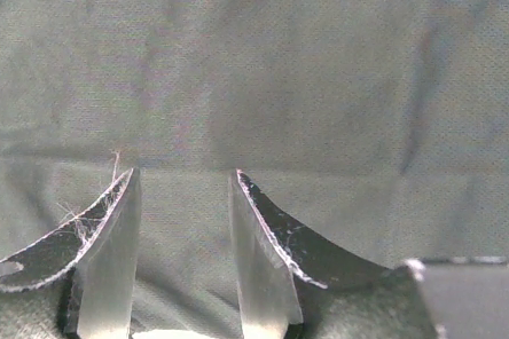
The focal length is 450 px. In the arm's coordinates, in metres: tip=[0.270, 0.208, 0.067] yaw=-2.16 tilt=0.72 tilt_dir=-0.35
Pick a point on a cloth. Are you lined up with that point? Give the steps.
Cloth: pixel (325, 21)
Spot straight below the gripper: (209, 145)
Error right in the picture: about 0.048 m
Error up in the picture: about 0.055 m
Picture right, in the arm's axes = (cos(yaw), sin(yaw)) = (cos(-2.16), sin(-2.16)) = (-0.556, -0.831)
Picture up, in the arm's axes = (-sin(yaw), cos(yaw)) = (0.831, -0.556)
Move = error right * picture right + error up * picture up = 0.048 * (-0.556, -0.831) + 0.055 * (0.831, -0.556) = (0.019, -0.070) m
Goal = tip + move = (0.270, 0.208) + (0.019, -0.070) = (0.289, 0.138) m
Distance to move = sqrt(0.019^2 + (-0.070)^2) = 0.073 m
Lined up (within 0.02 m)? 0.073 >= 0.02, so no
